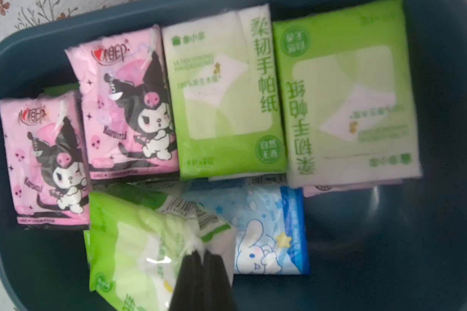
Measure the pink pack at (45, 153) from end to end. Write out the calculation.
Actual size ≈ 6.8 cm
Edges: (38, 97), (55, 226)
Size in pixels = √((55 − 38)² + (226 − 97)²) = 130 px
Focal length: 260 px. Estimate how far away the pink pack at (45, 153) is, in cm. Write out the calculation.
Depth = focal length × actual size / size in pixels = 260 × 6.8 / 130 = 13.6 cm
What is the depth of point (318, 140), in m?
0.115
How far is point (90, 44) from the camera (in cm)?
13.3
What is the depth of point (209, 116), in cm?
12.3
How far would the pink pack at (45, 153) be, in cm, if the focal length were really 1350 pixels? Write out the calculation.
Depth = focal length × actual size / size in pixels = 1350 × 6.8 / 130 = 70.6 cm
